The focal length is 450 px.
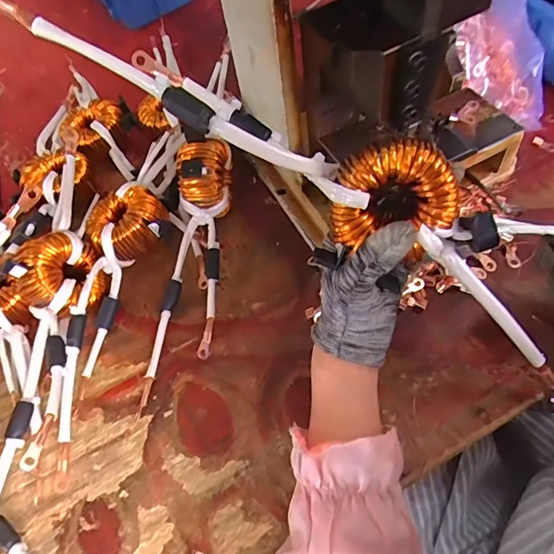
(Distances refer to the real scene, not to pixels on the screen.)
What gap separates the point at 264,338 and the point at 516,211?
0.268m

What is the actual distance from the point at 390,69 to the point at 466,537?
1.264 feet

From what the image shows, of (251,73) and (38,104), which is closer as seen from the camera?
(251,73)

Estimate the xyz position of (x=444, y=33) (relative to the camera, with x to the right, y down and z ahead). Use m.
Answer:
(0.106, -0.154, 0.293)

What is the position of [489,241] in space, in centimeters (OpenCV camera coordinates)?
(13.1, -2.1, 28.0)

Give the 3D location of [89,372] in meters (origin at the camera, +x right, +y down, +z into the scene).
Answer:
(-0.176, 0.090, 0.410)

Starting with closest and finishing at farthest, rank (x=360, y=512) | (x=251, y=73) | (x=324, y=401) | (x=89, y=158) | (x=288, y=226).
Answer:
(x=360, y=512)
(x=324, y=401)
(x=251, y=73)
(x=288, y=226)
(x=89, y=158)

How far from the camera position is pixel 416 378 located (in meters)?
0.369

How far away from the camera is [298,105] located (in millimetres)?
395

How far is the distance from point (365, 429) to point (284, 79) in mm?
278

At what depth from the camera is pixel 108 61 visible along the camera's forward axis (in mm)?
241

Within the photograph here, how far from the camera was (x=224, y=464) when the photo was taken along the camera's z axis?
1.160 ft

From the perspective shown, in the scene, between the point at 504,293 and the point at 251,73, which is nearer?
the point at 504,293

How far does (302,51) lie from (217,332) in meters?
0.247

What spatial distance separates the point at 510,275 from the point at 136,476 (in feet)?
1.192

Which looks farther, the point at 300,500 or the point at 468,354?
the point at 468,354

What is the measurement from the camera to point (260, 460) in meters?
0.353

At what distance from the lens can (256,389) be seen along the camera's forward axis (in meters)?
0.382

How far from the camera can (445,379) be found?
0.366 metres

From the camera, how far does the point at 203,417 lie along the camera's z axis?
0.374m

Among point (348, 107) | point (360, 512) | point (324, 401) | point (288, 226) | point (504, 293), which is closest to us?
point (360, 512)

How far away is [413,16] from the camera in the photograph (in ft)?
0.960
